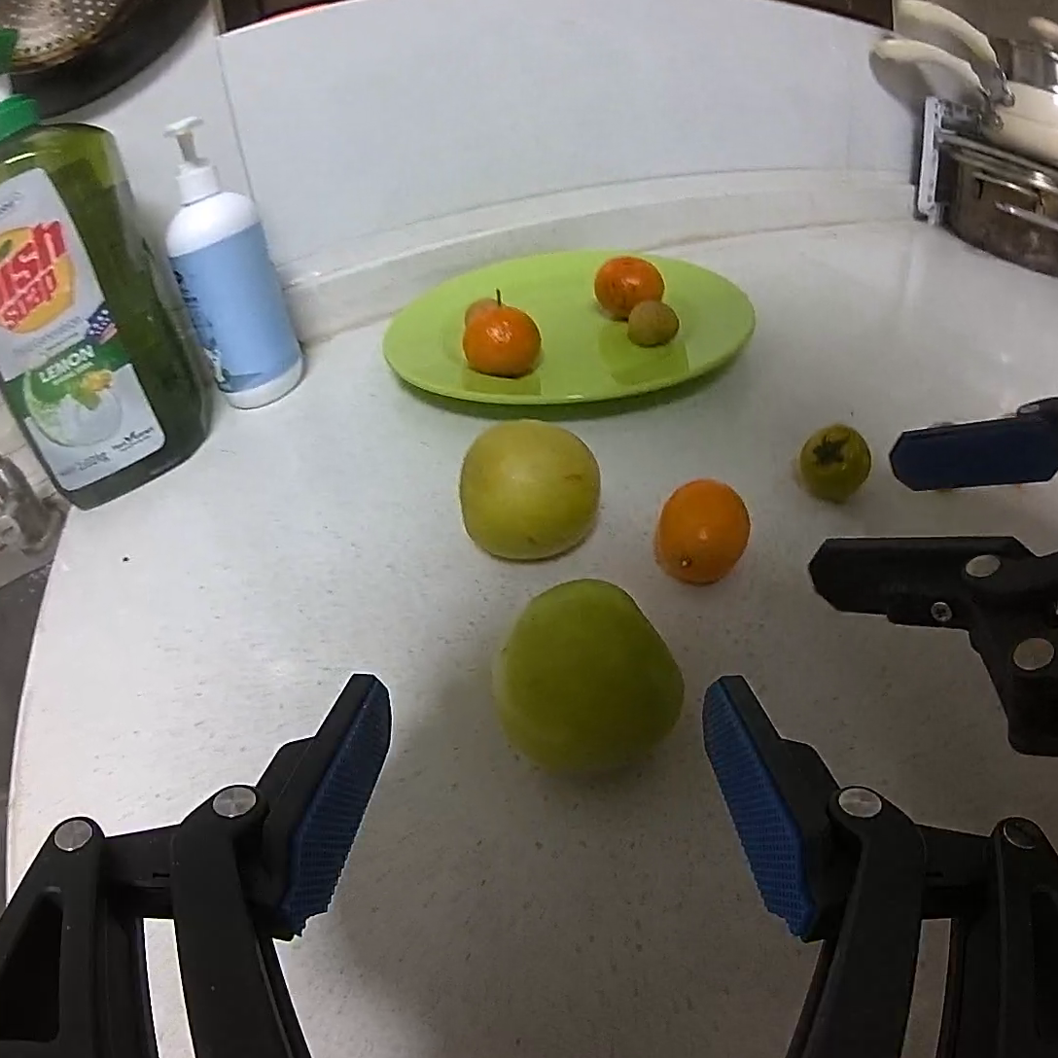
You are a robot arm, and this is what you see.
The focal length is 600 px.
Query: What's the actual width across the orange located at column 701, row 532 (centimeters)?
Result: 3.0 centimeters
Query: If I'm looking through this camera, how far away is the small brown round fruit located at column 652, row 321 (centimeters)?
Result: 31.1 centimeters
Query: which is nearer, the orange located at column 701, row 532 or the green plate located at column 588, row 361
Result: the orange
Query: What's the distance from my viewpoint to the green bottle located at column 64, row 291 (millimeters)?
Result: 209 millimeters
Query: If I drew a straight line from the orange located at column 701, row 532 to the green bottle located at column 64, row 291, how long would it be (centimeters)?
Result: 31.7 centimeters
